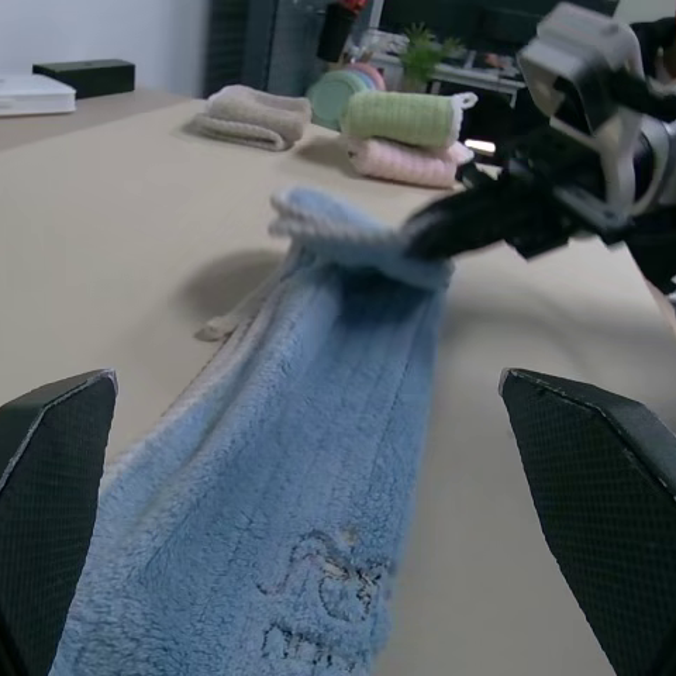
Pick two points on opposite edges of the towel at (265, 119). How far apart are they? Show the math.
Physical size ≈ 12.0 cm
Edge pixels: (206, 107), (304, 128)
Size in pixels = √((304 − 206)² + (128 − 107)²) = 100 px
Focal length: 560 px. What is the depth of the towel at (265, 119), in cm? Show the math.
Distance from the camera = focal length × physical size / size in pixels = 560 × 12.0 / 100 = 67.2 cm
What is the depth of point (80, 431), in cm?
8.4
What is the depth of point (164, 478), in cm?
19.6
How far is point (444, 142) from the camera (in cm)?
60.4
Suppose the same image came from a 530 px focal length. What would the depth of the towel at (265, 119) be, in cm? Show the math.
Distance from the camera = focal length × physical size / size in pixels = 530 × 12.0 / 100 = 63.6 cm
